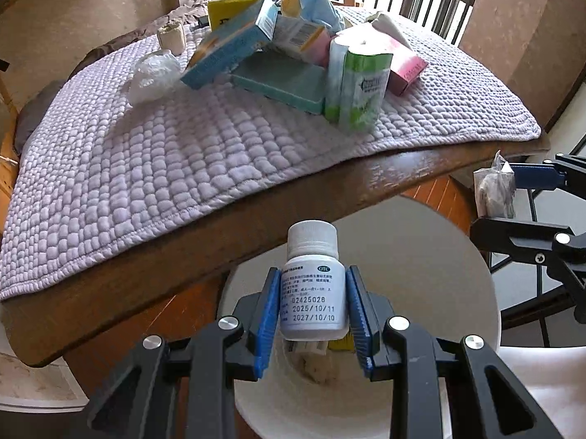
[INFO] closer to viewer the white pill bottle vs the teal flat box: The white pill bottle.
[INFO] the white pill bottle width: 27 mm.
